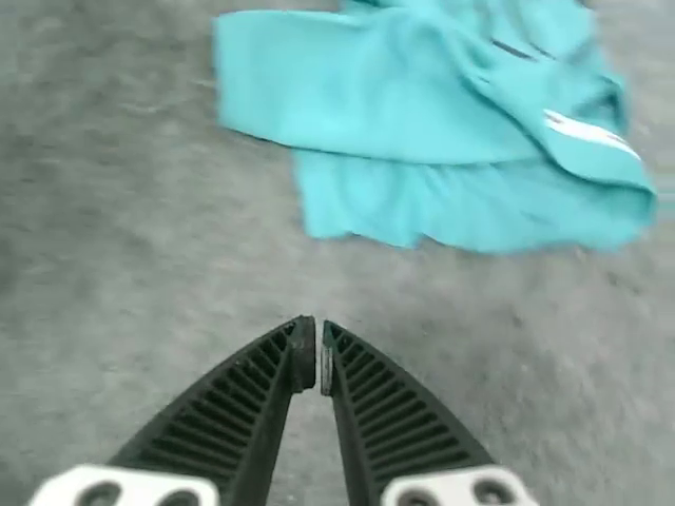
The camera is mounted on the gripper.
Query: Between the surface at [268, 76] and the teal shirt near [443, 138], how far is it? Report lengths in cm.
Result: about 9.0 cm
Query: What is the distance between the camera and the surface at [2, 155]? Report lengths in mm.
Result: about 192 mm
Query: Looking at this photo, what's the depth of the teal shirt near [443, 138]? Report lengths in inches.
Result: about 9.4 in
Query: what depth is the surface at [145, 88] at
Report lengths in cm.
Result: about 20.8 cm
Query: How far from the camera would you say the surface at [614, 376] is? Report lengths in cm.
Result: about 25.9 cm
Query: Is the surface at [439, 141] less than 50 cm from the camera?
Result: yes
